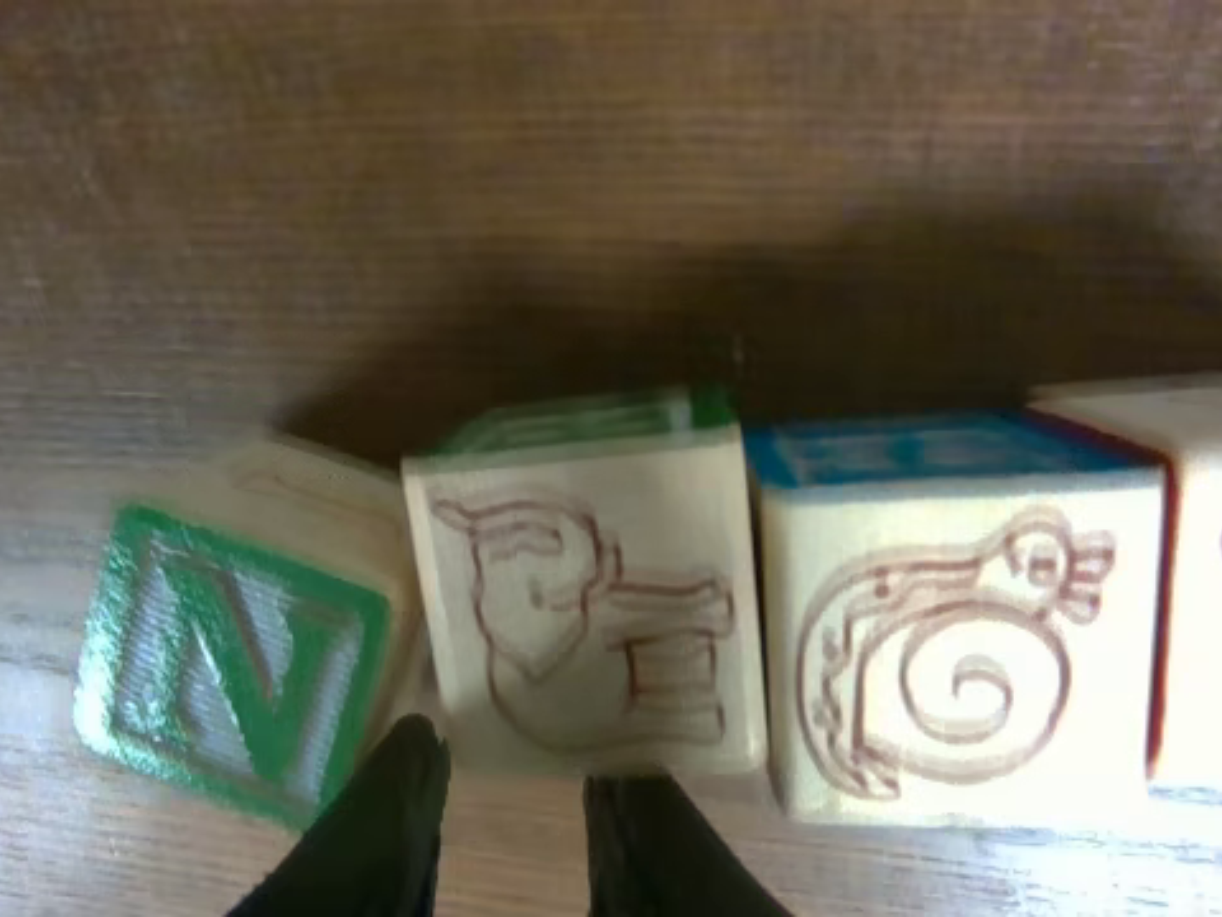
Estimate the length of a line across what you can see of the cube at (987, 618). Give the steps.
Physical size ~ 3.1 cm
Opposite edges: (767, 618), (1154, 618)
Size in pixels = 1154 - 767 = 387 px
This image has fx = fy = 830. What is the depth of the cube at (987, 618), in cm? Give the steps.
Distance = focal length * physical size / size in pixels = 830 * 3.1 / 387 = 6.6 cm
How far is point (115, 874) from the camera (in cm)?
12.9
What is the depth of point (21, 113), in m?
0.106
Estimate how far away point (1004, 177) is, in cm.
8.8
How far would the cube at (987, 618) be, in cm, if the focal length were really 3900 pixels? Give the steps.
Distance = focal length * physical size / size in pixels = 3900 * 3.1 / 387 = 31.2 cm
